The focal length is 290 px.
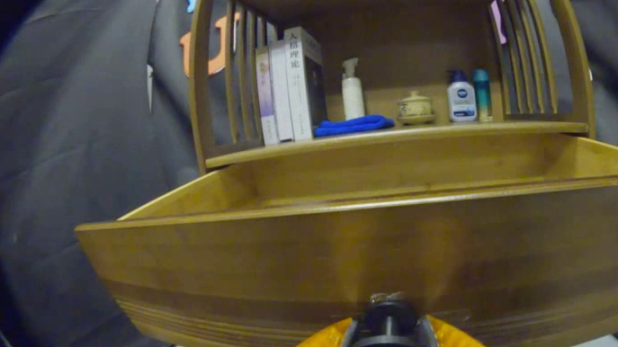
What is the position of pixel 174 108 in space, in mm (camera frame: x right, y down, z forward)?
(-603, -327, 1119)

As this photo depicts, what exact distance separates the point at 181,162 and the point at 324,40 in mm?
811

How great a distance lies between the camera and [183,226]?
0.157m

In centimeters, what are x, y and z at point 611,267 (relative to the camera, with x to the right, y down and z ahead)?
(16.7, 5.8, 8.6)

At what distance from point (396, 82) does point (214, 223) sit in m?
0.616

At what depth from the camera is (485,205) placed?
0.353 ft

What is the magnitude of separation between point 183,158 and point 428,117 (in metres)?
0.980

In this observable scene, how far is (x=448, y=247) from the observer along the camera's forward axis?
11.6cm

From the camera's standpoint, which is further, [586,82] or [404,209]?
[586,82]

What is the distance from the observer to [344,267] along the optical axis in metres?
0.132

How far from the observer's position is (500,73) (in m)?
0.535

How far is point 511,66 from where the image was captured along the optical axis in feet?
1.529

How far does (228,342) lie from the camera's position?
0.560ft

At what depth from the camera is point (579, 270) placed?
0.310 ft

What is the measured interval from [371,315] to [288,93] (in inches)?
20.63

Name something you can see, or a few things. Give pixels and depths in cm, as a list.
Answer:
- wooden drawer (404, 255): 12.2 cm
- dark round knob (388, 344): 8.9 cm
- folded blue cloth (353, 126): 54.4 cm
- small lidded jar (416, 107): 56.1 cm
- countertop (395, 135): 32.9 cm

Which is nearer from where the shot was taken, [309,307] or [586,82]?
[309,307]

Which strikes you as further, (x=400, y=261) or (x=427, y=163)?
(x=427, y=163)
